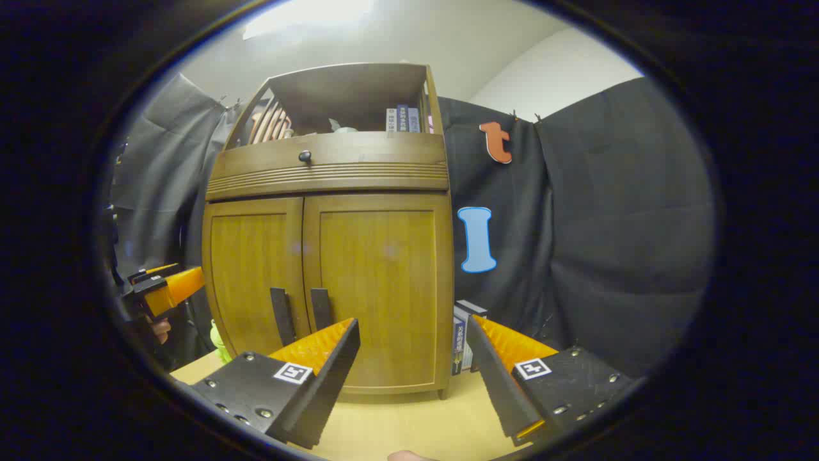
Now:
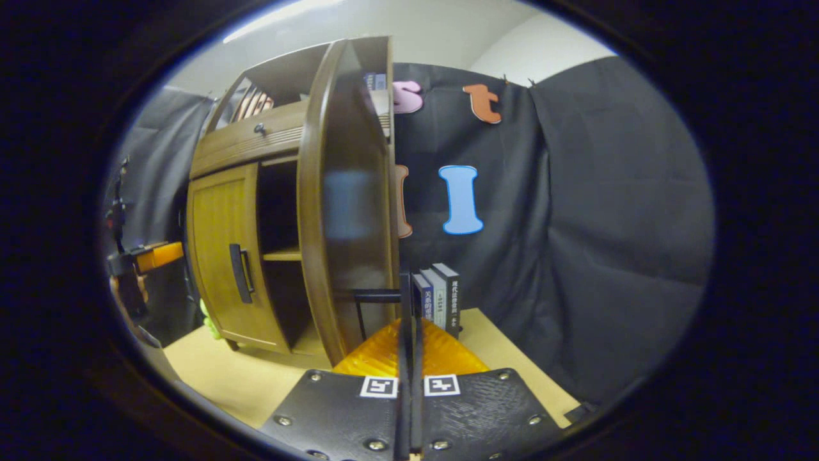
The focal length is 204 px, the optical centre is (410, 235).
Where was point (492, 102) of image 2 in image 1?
[504, 141]
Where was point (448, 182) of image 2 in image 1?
[466, 223]
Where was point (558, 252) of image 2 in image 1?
[562, 283]
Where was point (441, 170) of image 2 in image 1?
[460, 212]
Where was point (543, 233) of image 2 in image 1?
[547, 267]
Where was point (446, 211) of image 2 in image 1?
[464, 251]
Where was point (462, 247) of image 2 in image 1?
[477, 284]
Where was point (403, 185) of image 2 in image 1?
hidden
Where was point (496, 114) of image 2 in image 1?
[508, 153]
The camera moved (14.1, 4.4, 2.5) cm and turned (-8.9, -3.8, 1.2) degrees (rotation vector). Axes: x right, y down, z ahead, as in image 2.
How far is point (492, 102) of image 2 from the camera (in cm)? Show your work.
Same point in image 1: (504, 141)
Lens distortion: too large to triangulate
Depth by eye ≈ 78.3 cm
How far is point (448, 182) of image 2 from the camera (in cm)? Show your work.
Same point in image 1: (466, 223)
Lens distortion: too large to triangulate
Depth by eye ≈ 80.1 cm
